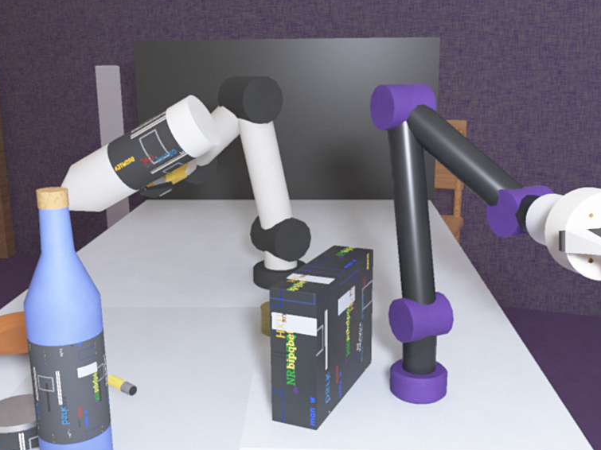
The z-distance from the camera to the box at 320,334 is 79.6 cm.
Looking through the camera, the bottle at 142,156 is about 106.6 cm away.
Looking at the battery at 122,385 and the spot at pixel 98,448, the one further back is the battery at 122,385.
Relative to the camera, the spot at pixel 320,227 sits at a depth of 178.9 cm.
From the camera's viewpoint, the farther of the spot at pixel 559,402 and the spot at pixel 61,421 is the spot at pixel 559,402.
